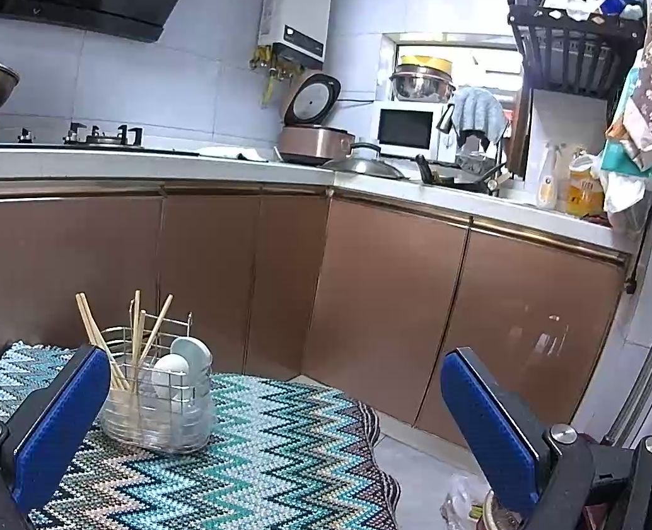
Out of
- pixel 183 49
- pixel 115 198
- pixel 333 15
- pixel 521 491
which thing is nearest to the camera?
pixel 521 491

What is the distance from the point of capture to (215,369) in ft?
3.225

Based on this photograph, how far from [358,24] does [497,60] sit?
2.253 feet

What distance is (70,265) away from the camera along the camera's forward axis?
0.579 m

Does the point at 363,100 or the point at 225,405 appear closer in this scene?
the point at 225,405

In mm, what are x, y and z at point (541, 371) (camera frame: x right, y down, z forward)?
(587, 291, 905)

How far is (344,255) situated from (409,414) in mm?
545

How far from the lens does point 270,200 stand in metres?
0.982

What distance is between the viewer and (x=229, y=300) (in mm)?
957

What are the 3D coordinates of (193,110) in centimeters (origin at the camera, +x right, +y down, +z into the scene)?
(-49.1, -57.9, 131.7)

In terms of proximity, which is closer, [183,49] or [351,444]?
[351,444]

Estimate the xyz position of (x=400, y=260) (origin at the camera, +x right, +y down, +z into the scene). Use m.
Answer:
(0.213, -0.012, 1.105)

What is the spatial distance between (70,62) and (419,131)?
4.391ft

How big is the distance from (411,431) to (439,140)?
1092 mm

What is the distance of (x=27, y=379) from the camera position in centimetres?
44.5

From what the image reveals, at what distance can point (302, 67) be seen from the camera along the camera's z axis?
5.357 feet

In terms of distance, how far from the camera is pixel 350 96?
1707 millimetres

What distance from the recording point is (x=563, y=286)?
85.8 centimetres

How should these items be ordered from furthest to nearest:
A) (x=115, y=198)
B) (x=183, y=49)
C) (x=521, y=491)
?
(x=183, y=49) → (x=115, y=198) → (x=521, y=491)

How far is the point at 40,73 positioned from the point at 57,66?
2.48 inches

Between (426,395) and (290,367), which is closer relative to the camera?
(426,395)

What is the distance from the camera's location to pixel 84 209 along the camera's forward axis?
0.576 m

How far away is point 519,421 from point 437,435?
1.158 m
